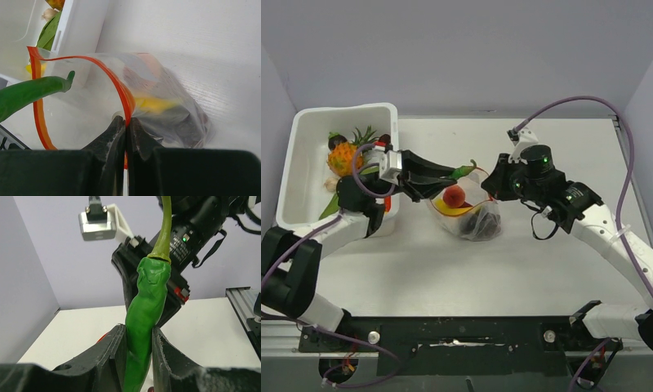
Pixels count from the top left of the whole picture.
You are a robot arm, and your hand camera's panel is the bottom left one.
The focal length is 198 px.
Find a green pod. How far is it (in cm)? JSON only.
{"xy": [146, 310], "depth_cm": 13.5}
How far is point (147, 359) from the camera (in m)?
0.142
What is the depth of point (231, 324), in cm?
61.9
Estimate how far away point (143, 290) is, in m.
0.137
